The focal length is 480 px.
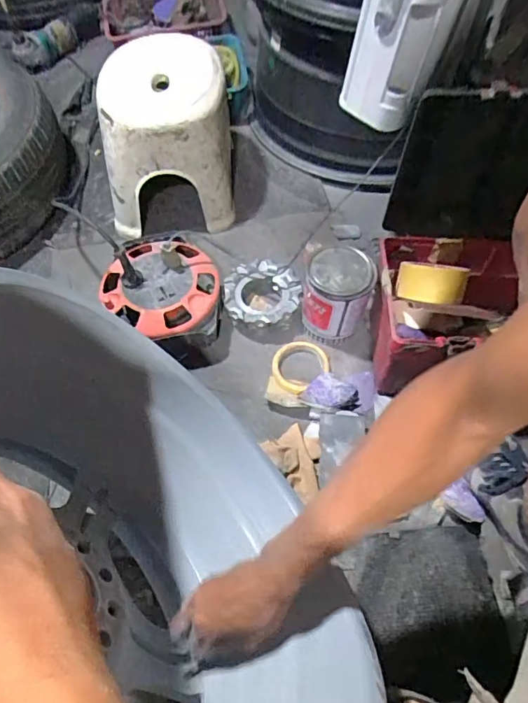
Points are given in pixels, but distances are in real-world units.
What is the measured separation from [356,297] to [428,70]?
28.0 centimetres

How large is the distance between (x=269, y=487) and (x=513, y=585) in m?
0.28

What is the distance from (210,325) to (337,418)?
247mm

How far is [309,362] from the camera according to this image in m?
0.81

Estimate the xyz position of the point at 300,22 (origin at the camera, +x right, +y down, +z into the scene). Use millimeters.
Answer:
(52, -511, 802)

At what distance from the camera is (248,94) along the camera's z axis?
101.3 cm

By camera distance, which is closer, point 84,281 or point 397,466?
point 397,466

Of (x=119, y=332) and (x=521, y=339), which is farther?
(x=119, y=332)

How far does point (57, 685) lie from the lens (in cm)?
12.1

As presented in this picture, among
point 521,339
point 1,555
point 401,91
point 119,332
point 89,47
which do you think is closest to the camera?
point 1,555

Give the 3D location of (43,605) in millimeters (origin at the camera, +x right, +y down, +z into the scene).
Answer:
(-69, 79, 137)

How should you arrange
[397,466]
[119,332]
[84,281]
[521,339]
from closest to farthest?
[521,339] < [397,466] < [119,332] < [84,281]

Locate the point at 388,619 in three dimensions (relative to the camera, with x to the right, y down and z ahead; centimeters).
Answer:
(15.7, 34.2, 59.7)

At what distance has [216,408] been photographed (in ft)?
2.00

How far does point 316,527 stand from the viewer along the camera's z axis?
420 mm

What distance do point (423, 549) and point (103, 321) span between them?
498mm

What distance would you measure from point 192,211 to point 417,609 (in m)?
0.77

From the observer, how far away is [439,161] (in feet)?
2.16

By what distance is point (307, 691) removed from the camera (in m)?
0.38

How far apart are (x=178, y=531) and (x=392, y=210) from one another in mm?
533

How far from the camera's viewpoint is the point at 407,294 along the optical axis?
71.4 cm

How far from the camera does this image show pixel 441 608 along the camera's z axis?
0.60m

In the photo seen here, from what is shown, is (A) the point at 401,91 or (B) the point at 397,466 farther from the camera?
(A) the point at 401,91
